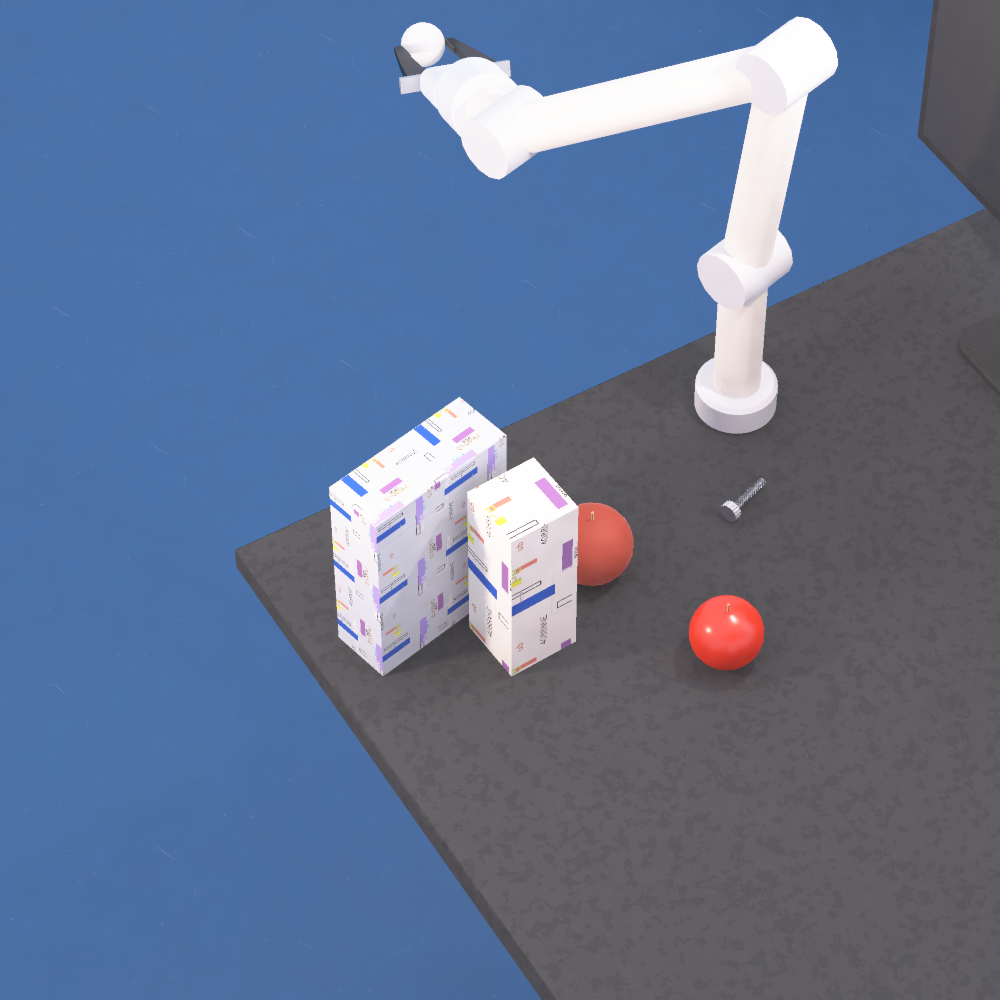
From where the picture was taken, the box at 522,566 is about 3.12 m away.
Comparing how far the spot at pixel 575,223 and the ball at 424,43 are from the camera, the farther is the spot at pixel 575,223.
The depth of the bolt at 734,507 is 3.34 m.
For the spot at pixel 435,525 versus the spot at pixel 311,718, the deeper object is the spot at pixel 311,718.
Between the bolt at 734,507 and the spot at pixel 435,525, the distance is 0.34 m.
